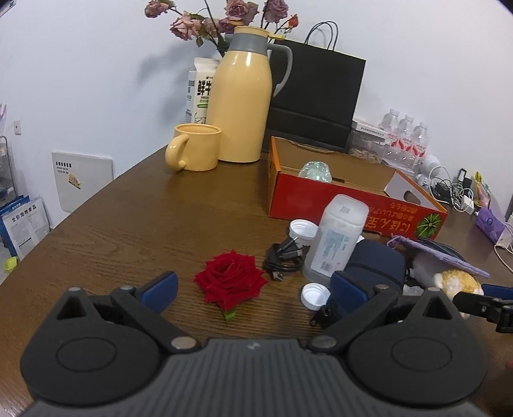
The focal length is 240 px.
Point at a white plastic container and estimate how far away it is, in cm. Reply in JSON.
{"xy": [336, 239], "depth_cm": 21.3}
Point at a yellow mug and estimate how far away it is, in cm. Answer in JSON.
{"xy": [195, 147], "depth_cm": 42.3}
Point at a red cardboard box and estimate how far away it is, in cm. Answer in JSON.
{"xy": [299, 198], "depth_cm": 32.6}
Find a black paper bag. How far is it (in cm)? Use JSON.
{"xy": [315, 96], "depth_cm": 56.8}
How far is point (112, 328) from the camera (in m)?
0.057
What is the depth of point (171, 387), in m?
0.040
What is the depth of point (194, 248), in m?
0.270
